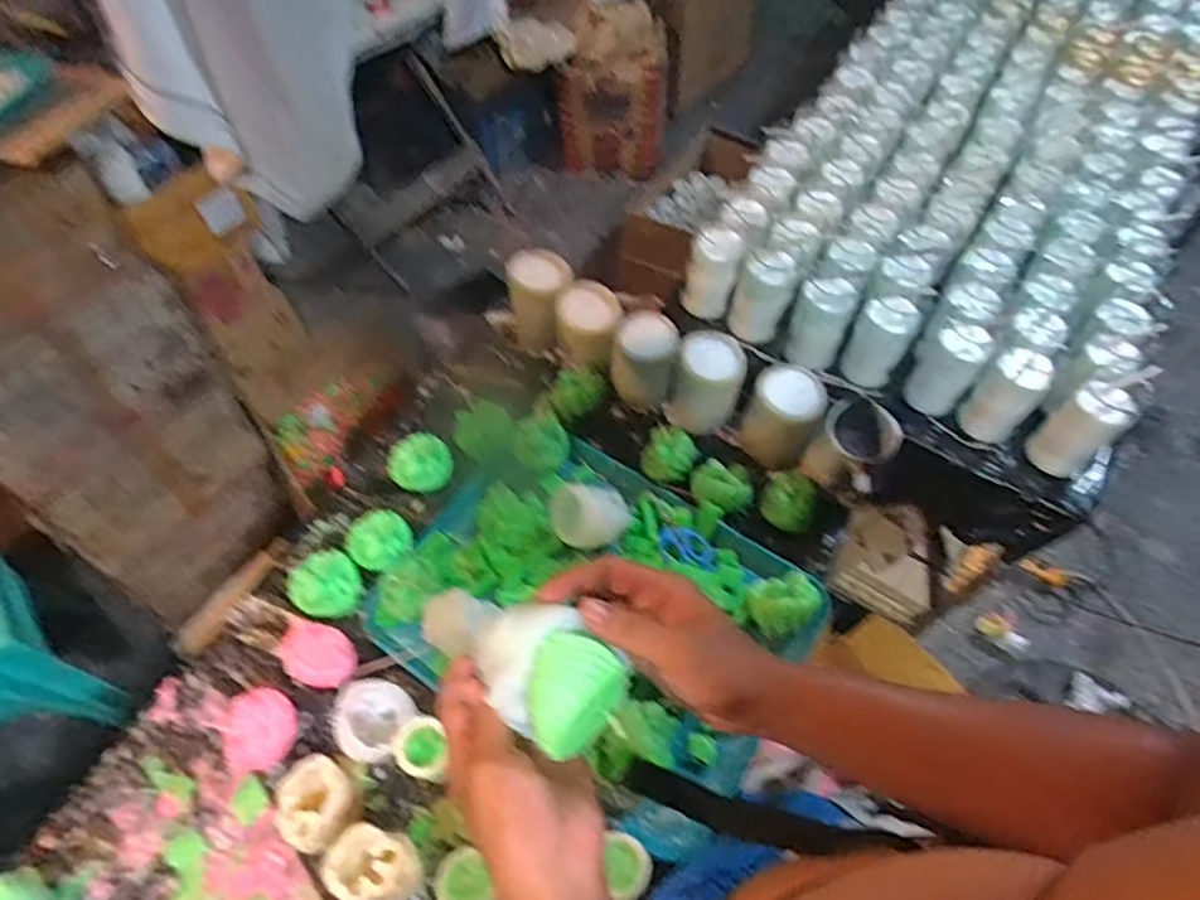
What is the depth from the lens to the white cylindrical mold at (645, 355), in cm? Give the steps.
Edges: (657, 311), (633, 409)
Real span across the line of sight ≈ 13.1 cm
Apparent span = √((657 - 633)² + (409 - 311)²) = 101 px
Focal length ≈ 700 px
Depth = focal length · real span / apparent span = 700 · 13.1 / 101 = 90.8 cm
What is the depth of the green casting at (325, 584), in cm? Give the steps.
Edges: (285, 584), (364, 584)
Real span across the line of sight ≈ 8.7 cm
Apparent span = 364 - 285 = 79 px
Depth = focal length · real span / apparent span = 700 · 8.7 / 79 = 77.1 cm
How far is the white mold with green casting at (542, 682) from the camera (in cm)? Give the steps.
Edges: (489, 621), (604, 731)
Real span across the line of sight ≈ 9.4 cm
Apparent span = √((604 - 489)² + (731 - 621)²) = 159 px
Depth = focal length · real span / apparent span = 700 · 9.4 / 159 = 41.4 cm
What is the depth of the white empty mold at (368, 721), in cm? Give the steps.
Edges: (330, 712), (418, 712)
Real span across the line of sight ≈ 8.9 cm
Apparent span = 418 - 330 = 88 px
Depth = focal length · real span / apparent span = 700 · 8.9 / 88 = 70.8 cm
